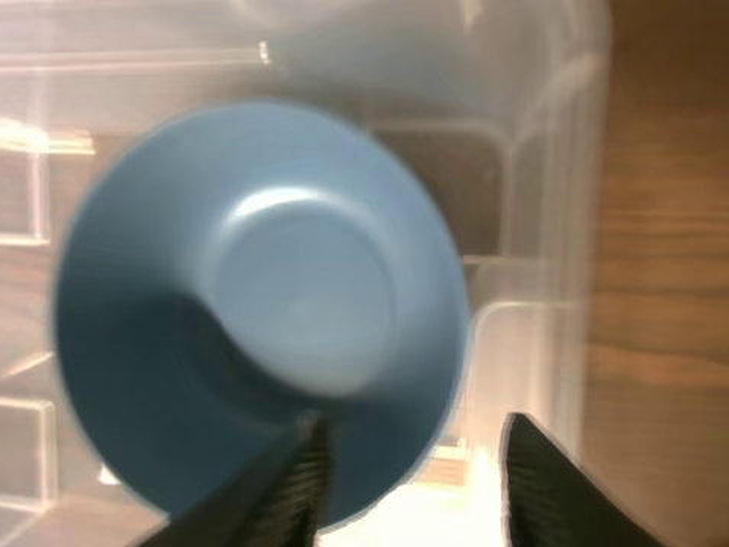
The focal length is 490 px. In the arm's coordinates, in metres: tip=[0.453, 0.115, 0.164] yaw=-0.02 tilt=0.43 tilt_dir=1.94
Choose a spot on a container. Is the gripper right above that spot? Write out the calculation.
Container: at (467, 78)
Going straight down, the gripper lands at: (457, 347)
Error right in the image ≈ -0.002 m
Error up in the image ≈ 0.129 m
Image right, in the arm's axes = (cos(yaw), sin(yaw)) = (cos(-0.02), sin(-0.02)) = (1.000, -0.020)
Image up, in the arm's axes = (-sin(yaw), cos(yaw)) = (0.020, 1.000)
Move = error right × image right + error up × image up = -0.002 × (1.000, -0.020) + 0.129 × (0.020, 1.000) = (0.001, 0.129) m
Target = tip + move = (0.453, 0.115) + (0.001, 0.129) = (0.454, 0.244) m
Length of the move = √(0.001² + 0.129²) = 0.129 m
Lined up (within 0.02 m)? 0.129 ≥ 0.02, so no
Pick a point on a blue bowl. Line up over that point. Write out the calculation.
Blue bowl: at (260, 310)
Going straight down, the gripper lands at: (457, 347)
Error right in the image ≈ -0.115 m
Error up in the image ≈ 0.006 m
Image right, in the arm's axes = (cos(yaw), sin(yaw)) = (cos(-0.02), sin(-0.02)) = (1.000, -0.020)
Image up, in the arm's axes = (-sin(yaw), cos(yaw)) = (0.020, 1.000)
Move = error right × image right + error up × image up = -0.115 × (1.000, -0.020) + 0.006 × (0.020, 1.000) = (-0.115, 0.008) m
Target = tip + move = (0.453, 0.115) + (-0.115, 0.008) = (0.338, 0.123) m
Length of the move = √((-0.115)² + 0.008²) = 0.115 m
Already lined up (within 0.02 m)? 0.115 ≥ 0.02, so no
